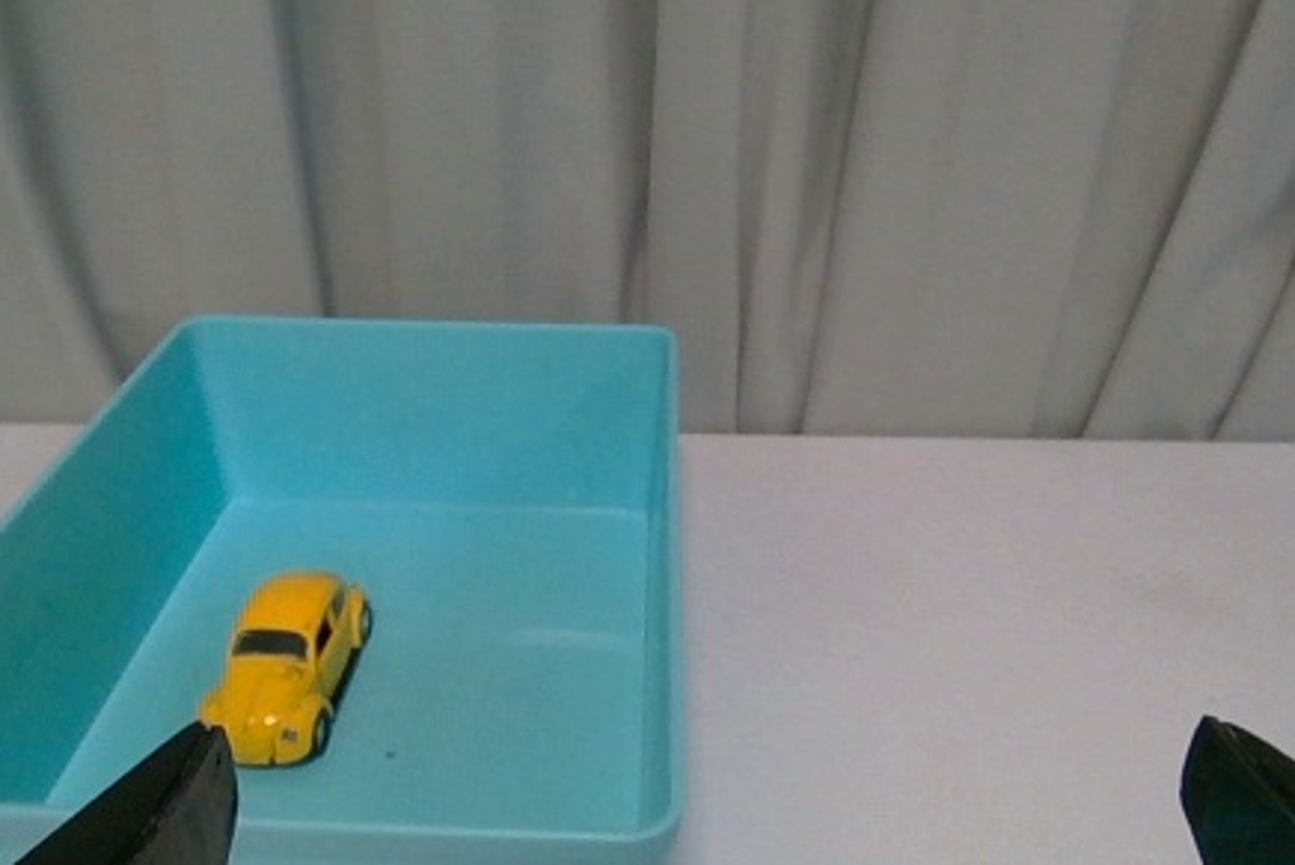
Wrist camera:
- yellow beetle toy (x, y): [292, 667]
